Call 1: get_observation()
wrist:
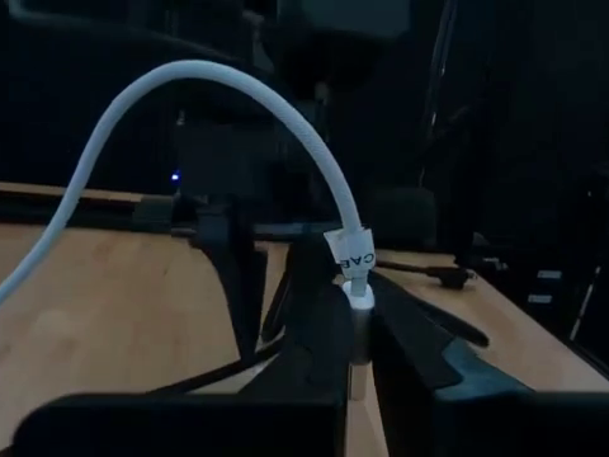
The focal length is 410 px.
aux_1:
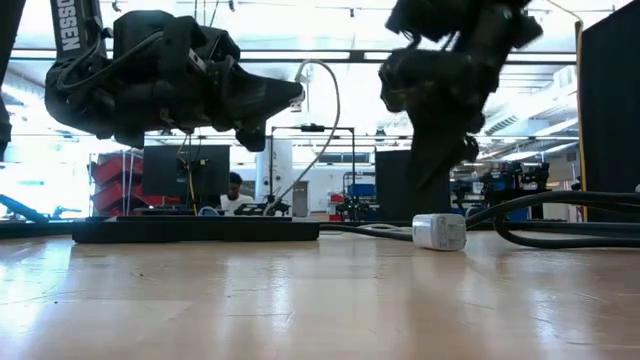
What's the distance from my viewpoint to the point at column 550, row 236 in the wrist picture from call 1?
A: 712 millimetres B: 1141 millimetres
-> A
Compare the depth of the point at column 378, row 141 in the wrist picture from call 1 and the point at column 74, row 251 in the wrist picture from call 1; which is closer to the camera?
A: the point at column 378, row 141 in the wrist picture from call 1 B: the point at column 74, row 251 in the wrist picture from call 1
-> B
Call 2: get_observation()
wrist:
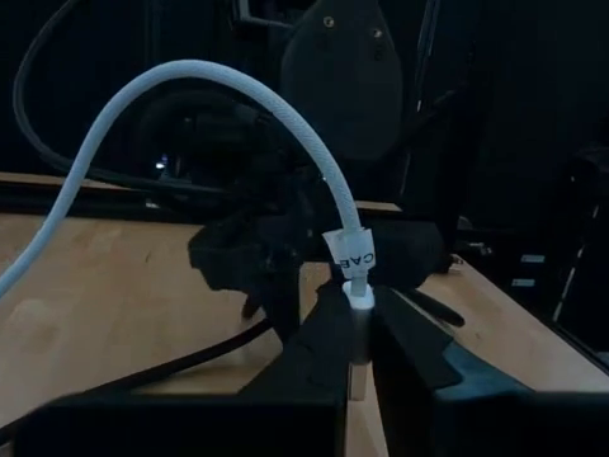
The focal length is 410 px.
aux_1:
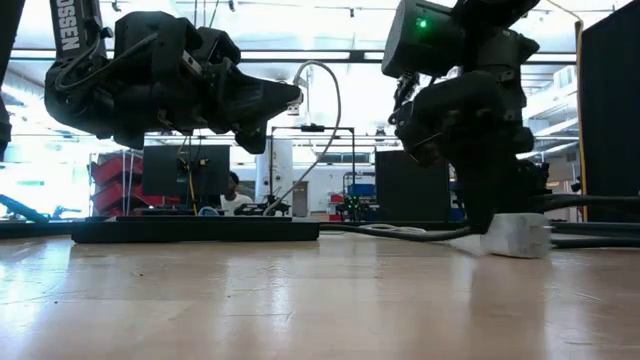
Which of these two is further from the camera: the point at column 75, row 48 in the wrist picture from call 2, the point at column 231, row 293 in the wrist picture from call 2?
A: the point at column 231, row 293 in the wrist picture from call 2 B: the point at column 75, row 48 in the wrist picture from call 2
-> B
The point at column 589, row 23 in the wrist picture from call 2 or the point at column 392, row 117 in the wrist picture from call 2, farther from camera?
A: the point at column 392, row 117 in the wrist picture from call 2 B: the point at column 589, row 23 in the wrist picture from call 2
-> B
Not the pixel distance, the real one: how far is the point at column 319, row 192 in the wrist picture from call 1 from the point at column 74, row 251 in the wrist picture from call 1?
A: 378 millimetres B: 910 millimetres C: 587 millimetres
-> A
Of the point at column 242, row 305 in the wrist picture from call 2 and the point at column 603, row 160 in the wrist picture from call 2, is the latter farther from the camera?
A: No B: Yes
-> B
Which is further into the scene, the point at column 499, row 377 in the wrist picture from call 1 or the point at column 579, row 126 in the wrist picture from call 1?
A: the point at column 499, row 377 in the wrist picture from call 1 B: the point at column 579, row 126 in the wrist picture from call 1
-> B
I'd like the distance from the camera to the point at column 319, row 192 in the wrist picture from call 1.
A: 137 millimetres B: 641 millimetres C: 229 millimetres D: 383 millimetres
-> C
